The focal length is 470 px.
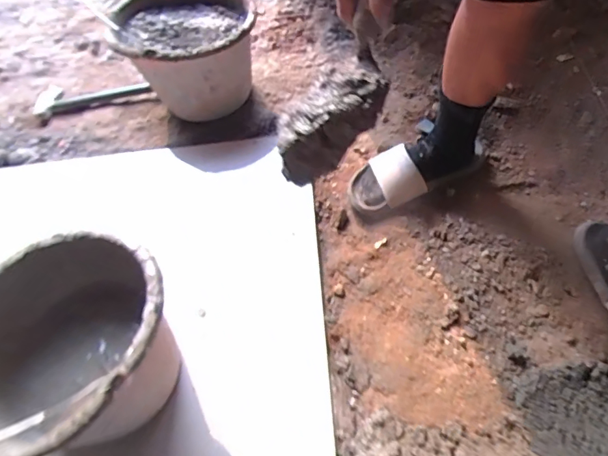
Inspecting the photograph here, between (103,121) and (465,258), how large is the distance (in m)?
0.788

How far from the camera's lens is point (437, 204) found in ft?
2.754

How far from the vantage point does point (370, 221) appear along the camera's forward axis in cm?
81.9

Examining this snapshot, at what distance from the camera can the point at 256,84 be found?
1.042 m

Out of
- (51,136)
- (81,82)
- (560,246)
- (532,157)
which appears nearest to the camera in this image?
(560,246)

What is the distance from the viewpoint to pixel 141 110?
1045 millimetres

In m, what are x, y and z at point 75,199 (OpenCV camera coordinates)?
(-0.489, -0.061, 1.074)

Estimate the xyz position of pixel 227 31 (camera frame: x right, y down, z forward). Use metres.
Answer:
(-0.141, -0.378, 0.923)

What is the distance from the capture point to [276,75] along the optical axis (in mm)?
1068

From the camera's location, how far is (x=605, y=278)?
0.699 metres

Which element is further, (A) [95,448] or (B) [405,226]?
(B) [405,226]

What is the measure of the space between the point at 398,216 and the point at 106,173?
64.9cm

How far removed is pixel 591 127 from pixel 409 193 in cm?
41.0

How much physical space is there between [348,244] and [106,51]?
767 mm

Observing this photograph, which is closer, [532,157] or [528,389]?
[528,389]

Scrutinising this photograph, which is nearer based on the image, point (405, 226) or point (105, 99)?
point (405, 226)

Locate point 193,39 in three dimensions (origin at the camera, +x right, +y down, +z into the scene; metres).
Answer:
(-0.202, -0.356, 0.913)

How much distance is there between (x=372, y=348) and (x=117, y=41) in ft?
2.295

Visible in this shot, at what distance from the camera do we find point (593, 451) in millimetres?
591

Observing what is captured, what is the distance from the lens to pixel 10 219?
114.9 centimetres

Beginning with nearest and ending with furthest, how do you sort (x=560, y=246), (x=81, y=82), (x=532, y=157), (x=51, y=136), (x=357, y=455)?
(x=357, y=455)
(x=560, y=246)
(x=532, y=157)
(x=51, y=136)
(x=81, y=82)

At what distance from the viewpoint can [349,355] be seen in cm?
71.5

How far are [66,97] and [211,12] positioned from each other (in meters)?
0.404
